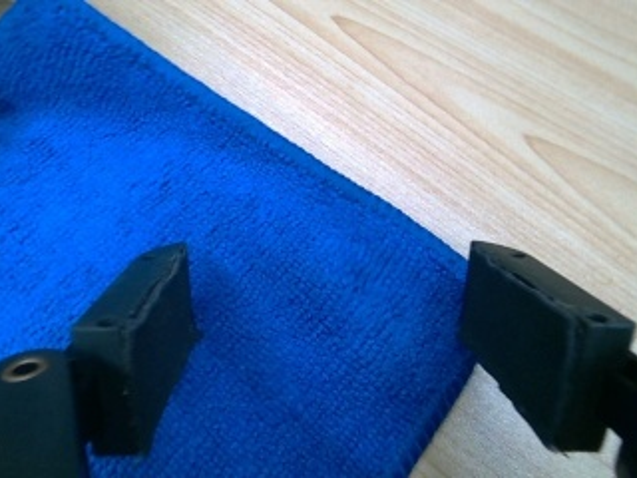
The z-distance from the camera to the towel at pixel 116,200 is 10.2 cm.
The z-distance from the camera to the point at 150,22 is 14.5 cm.
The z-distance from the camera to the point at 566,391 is 6.6 cm.
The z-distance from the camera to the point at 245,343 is 9.1 cm.
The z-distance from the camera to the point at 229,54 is 14.1 cm.
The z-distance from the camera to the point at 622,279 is 11.8 cm.
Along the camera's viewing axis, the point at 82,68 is 11.2 cm out.
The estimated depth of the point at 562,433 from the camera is 6.8 cm.
